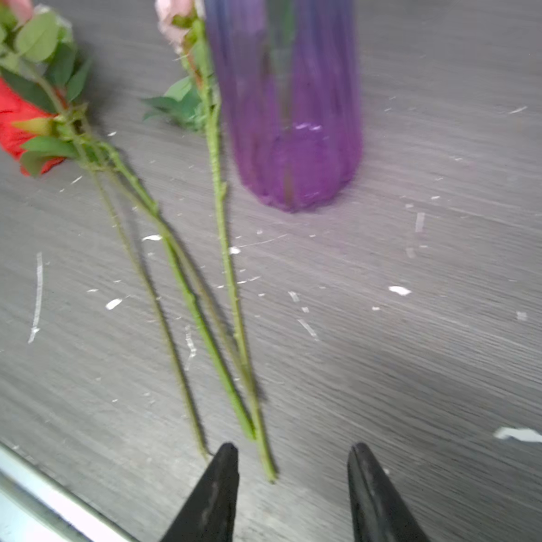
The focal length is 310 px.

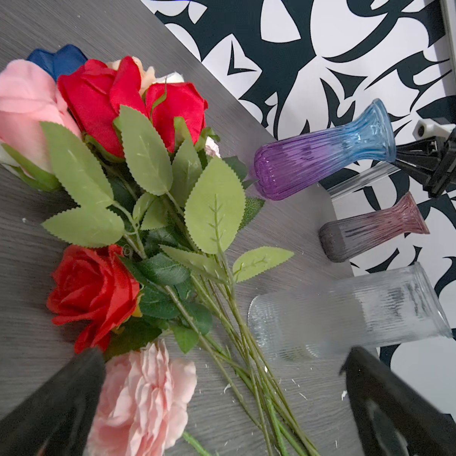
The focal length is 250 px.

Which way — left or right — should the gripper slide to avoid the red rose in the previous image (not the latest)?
right
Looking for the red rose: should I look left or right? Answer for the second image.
left
